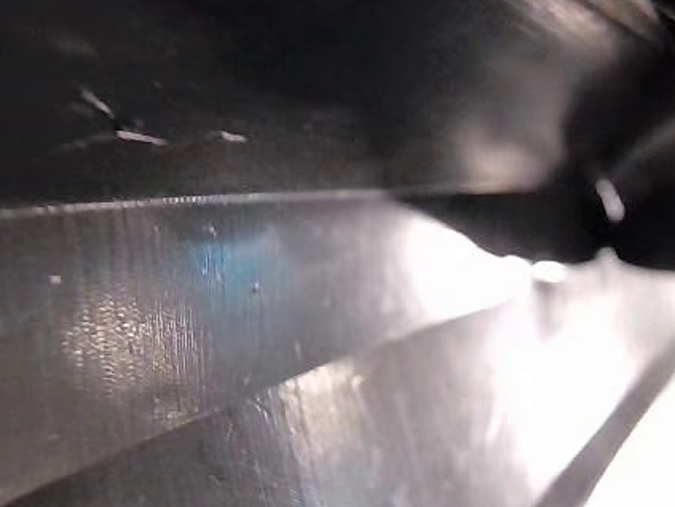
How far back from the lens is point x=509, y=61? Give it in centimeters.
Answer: 7.7 centimeters
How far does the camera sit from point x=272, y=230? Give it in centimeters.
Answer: 8.5 centimeters
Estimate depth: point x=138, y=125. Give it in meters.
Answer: 0.068 meters
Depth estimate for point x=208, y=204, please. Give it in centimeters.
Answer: 8.2 centimeters
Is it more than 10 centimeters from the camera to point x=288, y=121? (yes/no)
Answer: no
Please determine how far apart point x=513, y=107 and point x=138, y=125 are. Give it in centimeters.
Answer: 6.1 centimeters
